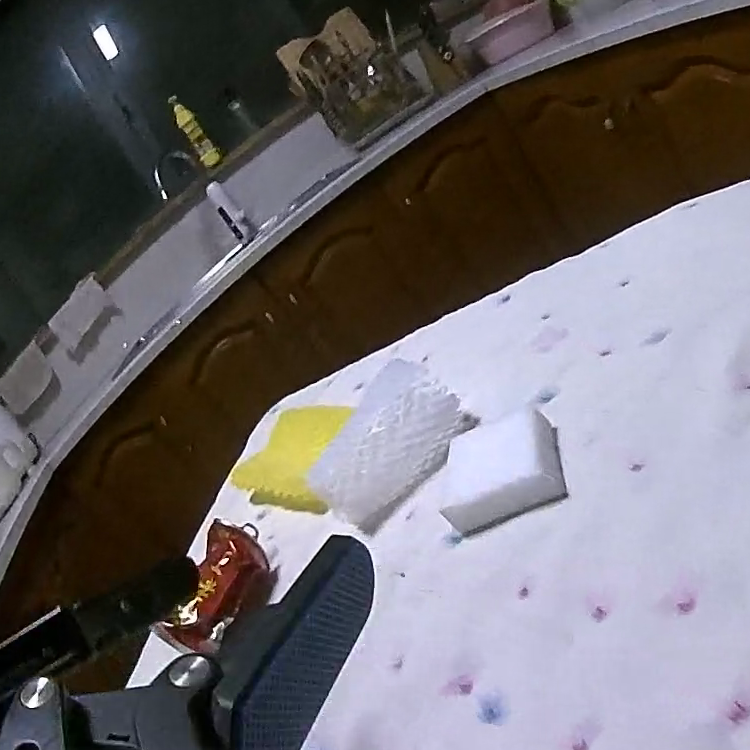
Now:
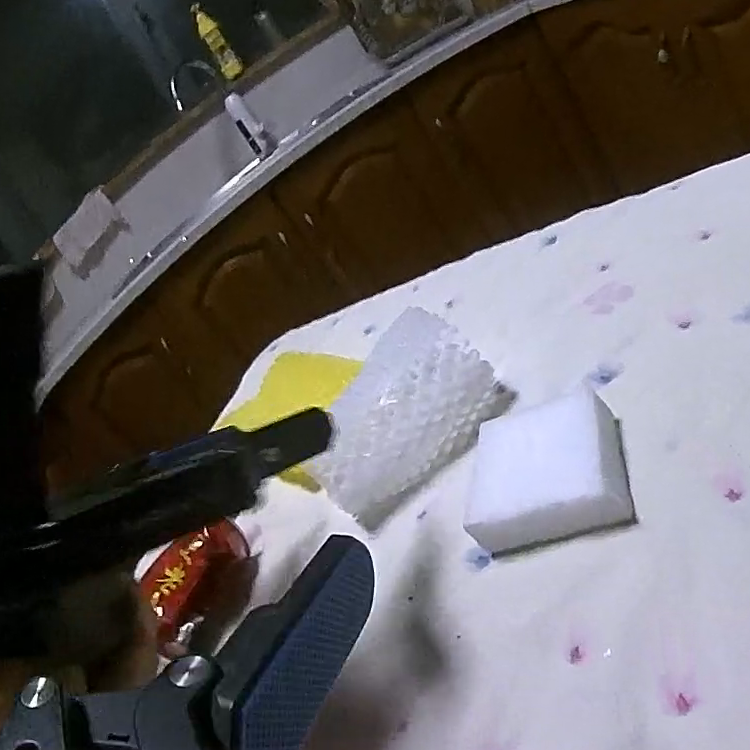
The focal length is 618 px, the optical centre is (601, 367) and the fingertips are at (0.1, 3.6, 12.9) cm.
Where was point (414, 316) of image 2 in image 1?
[396, 366]
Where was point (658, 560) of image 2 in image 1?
[584, 521]
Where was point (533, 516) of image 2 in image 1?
[490, 497]
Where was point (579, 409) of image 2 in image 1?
[523, 421]
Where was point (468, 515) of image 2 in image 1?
[442, 503]
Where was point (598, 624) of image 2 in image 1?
[540, 570]
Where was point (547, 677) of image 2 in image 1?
[503, 612]
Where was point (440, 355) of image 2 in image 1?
[417, 391]
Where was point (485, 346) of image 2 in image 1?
[453, 384]
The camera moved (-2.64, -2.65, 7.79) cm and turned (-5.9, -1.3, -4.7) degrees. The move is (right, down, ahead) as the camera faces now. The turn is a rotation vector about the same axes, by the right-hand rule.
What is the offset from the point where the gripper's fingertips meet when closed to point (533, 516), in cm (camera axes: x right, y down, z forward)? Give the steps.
Match in image 1: (490, 497)
Lens distortion: small
Corrected for the turn = (490, 497) rotated by (5.9, 1.3, 4.7) degrees = (499, 423)
Disparity in y = 423 - 516 = -93 px
Pixels from centre = 423 - 367 = 56 px
Depth = (focal length × move down - pixels from centre × move ahead) / disparity = (618 × (-2.65) - 56 × 7.79) / (-93) = (-1637.7 - 436.24) / (-93) = -2073.94 / (-93) = 22.3 cm
Right of the camera = (x - centre x) × depth / focal length = (533 - 601) × 22.3 / 618 = -2.5 cm
Down from the camera = (y - centre y) × depth / focal length = (516 - 367) × 22.3 / 618 = 5.4 cm
From the fingertips = (right, down, depth) - fingertips = (-2.5, 5.4, 22.3) - (0.1, 3.6, 12.9) = (-2.6, 1.8, 9.4) cm
Would closing now pinch that exact spot? no
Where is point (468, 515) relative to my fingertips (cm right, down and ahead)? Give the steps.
Match in image 1: (442, 503)
Lens distortion: small
Corrected for the turn = (442, 503) rotated by (5.9, 1.3, 4.7) degrees = (451, 424)
Disparity in y = 424 - 515 = -91 px
Pixels from centre = 424 - 367 = 57 px
Depth = (focal length × move down - pixels from centre × move ahead) / disparity = (618 × (-2.65) - 57 × 7.79) / (-91) = (-1637.7 - 444.03) / (-91) = -2081.73 / (-91) = 22.9 cm
Right of the camera ≈ -5.1 cm
Down from the camera ≈ 5.7 cm
From the fingertips = (right, down, depth) - fingertips = (-5.1, 5.7, 22.9) - (0.1, 3.6, 12.9) = (-5.2, 2.1, 10.0) cm
Would closing now pinch that exact spot? no
